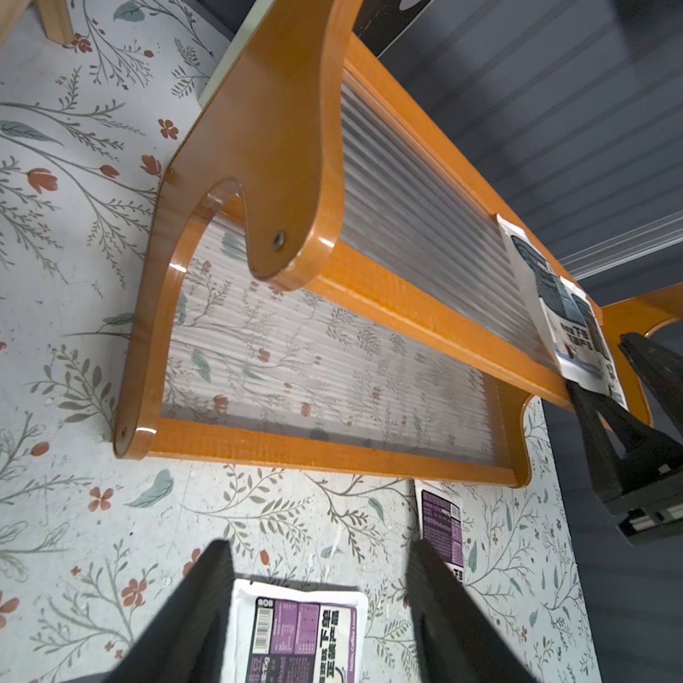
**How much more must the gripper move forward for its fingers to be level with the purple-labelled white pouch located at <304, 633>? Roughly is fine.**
0.08 metres

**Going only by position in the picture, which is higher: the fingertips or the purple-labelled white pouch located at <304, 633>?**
the fingertips

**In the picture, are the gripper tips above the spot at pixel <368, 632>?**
yes

